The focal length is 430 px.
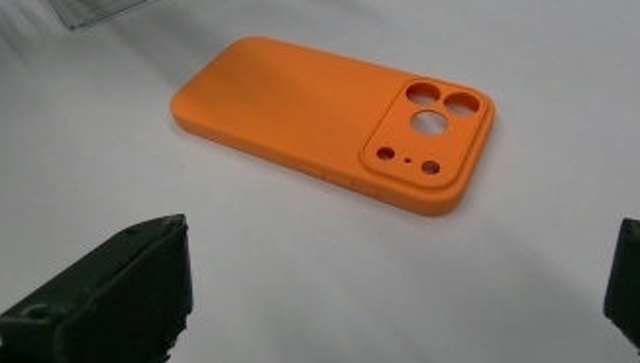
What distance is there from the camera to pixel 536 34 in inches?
9.74

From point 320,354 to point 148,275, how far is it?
0.092 metres

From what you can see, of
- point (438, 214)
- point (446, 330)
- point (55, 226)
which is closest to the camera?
point (446, 330)

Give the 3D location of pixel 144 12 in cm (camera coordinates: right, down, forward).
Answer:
(-12.2, -11.8, 31.2)

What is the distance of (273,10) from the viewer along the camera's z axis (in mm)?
296

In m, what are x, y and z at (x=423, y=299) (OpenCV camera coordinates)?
(0.037, 0.043, 0.151)

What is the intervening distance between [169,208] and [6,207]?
79mm

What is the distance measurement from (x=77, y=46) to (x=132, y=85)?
2.69 inches

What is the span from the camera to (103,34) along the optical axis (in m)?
0.299

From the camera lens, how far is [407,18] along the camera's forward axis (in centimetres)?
27.3

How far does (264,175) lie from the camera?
0.656 ft

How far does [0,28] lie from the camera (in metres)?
0.318

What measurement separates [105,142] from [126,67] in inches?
2.54

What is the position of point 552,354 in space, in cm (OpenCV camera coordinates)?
(7.7, 5.7, 13.2)

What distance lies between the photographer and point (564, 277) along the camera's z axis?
0.149 meters

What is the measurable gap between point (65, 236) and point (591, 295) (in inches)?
8.36

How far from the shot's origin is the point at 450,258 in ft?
0.526

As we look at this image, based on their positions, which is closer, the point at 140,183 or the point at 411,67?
the point at 140,183

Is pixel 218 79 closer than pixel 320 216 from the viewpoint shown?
No

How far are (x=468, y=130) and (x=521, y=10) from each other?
0.134 m

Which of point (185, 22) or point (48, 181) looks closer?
point (48, 181)

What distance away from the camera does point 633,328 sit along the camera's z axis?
0.077 meters

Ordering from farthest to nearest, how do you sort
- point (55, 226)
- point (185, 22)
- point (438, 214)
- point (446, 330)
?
point (185, 22), point (55, 226), point (438, 214), point (446, 330)
